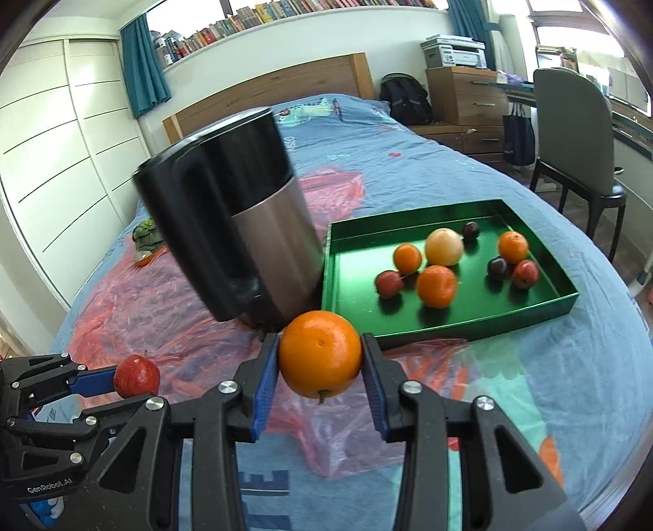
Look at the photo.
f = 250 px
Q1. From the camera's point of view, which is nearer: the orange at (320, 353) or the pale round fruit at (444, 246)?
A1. The closer one is the orange.

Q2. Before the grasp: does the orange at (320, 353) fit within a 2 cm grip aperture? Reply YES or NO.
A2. NO

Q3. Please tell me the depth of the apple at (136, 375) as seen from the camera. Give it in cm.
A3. Close to 10.9 cm.

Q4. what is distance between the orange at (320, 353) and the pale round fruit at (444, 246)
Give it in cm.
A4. I'd say 24.1 cm.

